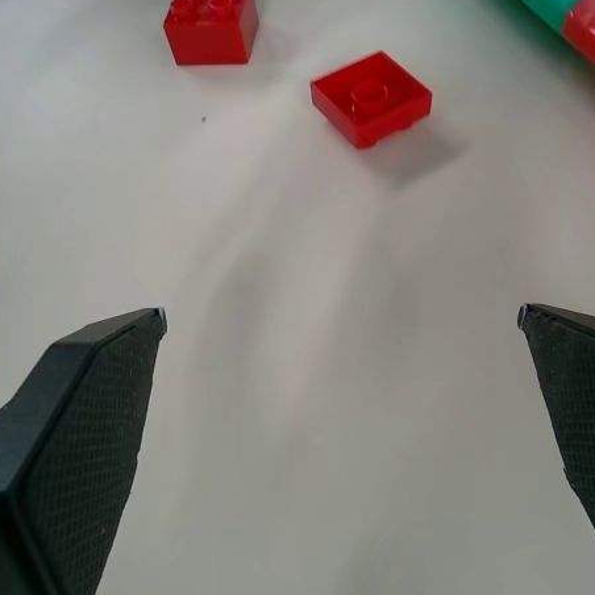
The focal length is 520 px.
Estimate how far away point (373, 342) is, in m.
0.147
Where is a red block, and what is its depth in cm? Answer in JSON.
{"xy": [370, 98], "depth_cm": 18.7}
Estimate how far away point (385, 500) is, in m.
0.124
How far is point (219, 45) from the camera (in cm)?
21.1
